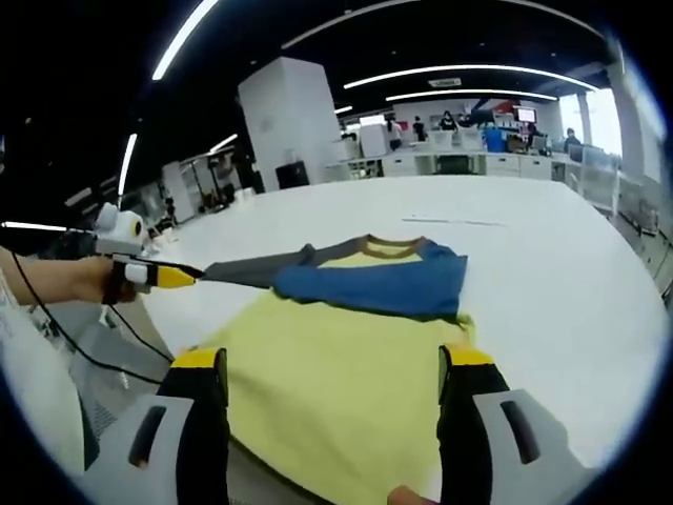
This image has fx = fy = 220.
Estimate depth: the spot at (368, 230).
0.55m.
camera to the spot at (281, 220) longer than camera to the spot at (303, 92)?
No.
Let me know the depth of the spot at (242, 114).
2.96m.
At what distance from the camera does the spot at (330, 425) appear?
0.16m.
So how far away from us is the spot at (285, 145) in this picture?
2.85m.
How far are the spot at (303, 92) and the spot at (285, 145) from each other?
0.88m.
